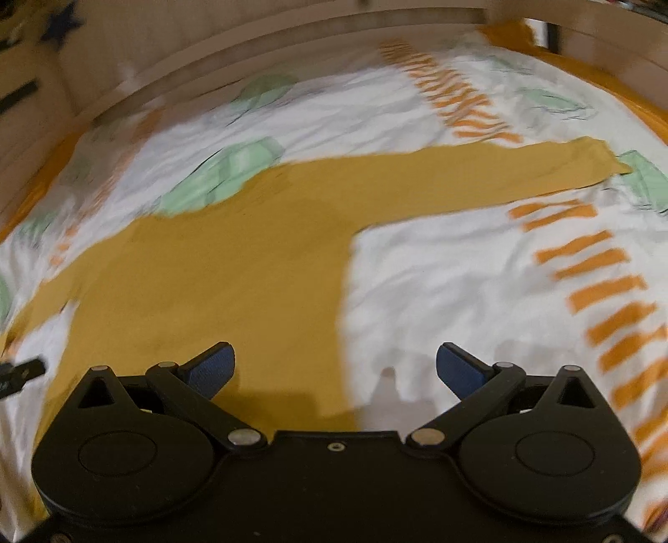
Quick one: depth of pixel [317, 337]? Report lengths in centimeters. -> I'd estimate 23 centimeters.
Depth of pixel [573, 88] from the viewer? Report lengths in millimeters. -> I'd estimate 440 millimeters.
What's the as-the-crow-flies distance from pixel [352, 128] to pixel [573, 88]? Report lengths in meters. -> Close to 0.53 meters.
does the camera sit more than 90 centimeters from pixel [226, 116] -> No.
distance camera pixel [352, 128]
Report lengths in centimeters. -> I'd estimate 45 centimeters.
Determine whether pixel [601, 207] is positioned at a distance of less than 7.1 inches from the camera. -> No.
